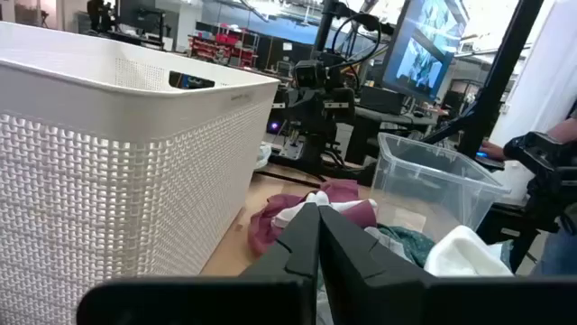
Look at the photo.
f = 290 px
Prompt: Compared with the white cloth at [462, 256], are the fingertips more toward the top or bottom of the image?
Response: top

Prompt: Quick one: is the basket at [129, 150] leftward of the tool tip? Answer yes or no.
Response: yes

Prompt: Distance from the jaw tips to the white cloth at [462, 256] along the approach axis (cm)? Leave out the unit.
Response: 11.3

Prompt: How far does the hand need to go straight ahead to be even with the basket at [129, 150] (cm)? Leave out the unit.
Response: 4.1

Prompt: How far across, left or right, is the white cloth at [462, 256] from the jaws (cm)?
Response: 13.8 to the right

